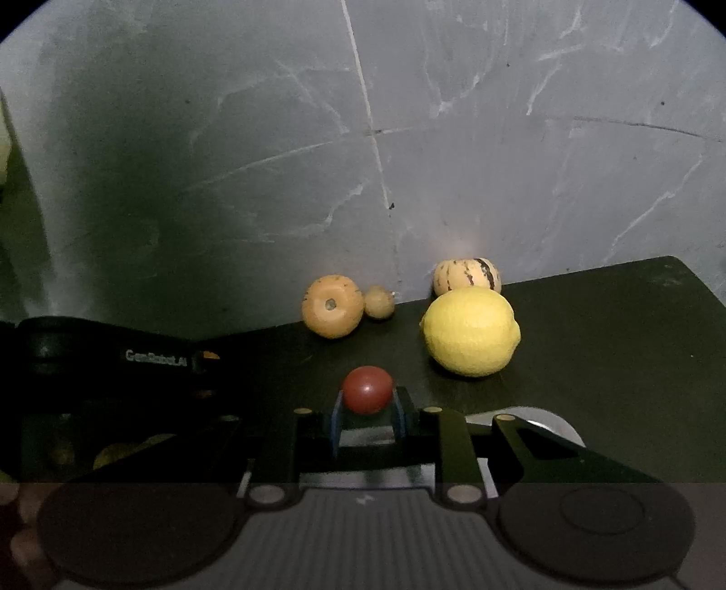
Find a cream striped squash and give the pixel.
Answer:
[467, 277]

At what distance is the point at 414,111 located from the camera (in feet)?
0.593

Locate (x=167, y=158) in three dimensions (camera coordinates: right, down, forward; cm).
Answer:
(-14.0, -11.5, 18.6)

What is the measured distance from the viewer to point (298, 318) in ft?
0.927

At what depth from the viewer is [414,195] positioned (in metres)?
0.219

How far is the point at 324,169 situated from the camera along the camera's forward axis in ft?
0.670

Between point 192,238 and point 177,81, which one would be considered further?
point 192,238

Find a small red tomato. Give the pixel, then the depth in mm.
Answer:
(367, 389), 151 mm

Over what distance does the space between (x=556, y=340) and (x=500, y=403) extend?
0.068m

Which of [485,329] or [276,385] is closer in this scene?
[485,329]

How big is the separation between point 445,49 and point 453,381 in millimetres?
209

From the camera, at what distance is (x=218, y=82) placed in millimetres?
158

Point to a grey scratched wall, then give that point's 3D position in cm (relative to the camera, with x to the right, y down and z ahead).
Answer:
(408,135), at (2.4, -11.9, 19.1)

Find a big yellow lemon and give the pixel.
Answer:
(471,338)

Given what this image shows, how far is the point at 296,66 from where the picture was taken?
15.8 cm

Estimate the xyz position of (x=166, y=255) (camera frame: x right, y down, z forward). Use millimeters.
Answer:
(-163, -56, 235)

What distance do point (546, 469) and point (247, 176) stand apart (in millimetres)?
226

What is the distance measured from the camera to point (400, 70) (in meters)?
0.163

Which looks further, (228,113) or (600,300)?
(600,300)

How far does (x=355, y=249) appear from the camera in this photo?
0.244 meters

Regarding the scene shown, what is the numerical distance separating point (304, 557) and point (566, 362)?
0.691ft

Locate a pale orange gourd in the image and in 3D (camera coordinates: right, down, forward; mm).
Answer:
[332,306], at (-26, -13, 238)
